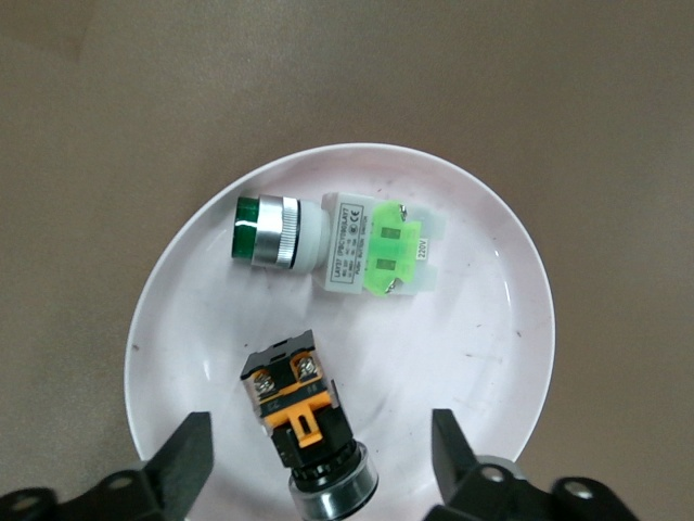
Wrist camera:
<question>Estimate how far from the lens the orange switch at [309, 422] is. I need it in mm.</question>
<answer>149</answer>
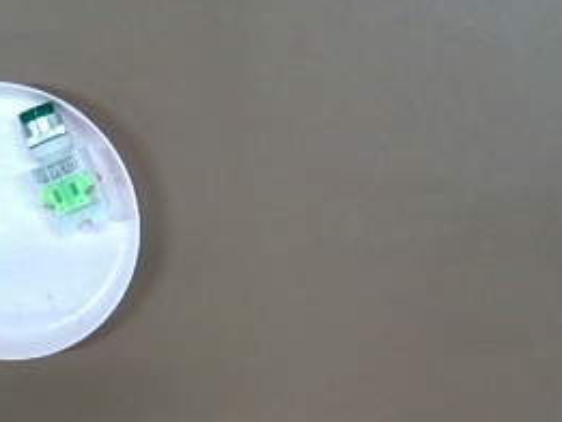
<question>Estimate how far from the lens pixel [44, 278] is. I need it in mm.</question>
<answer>560</answer>
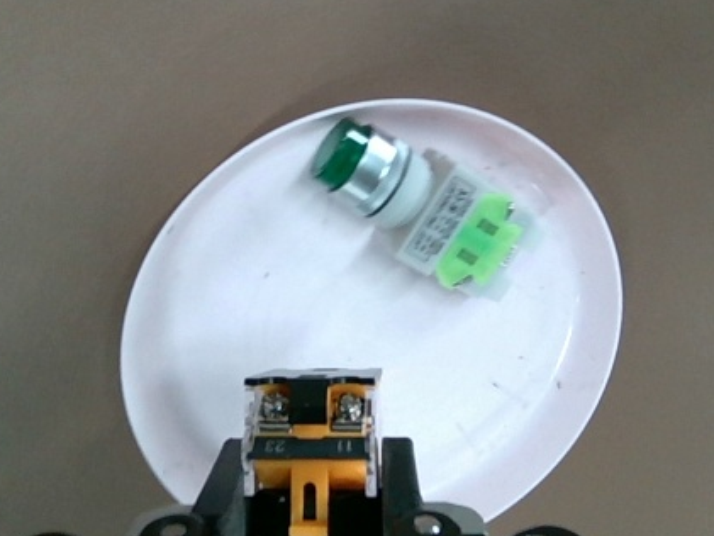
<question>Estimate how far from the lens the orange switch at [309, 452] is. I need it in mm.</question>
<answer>136</answer>
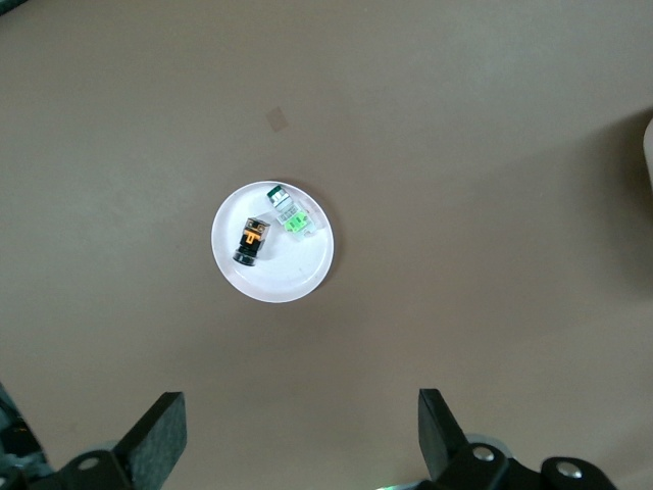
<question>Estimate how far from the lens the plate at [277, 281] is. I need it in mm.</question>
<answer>618</answer>
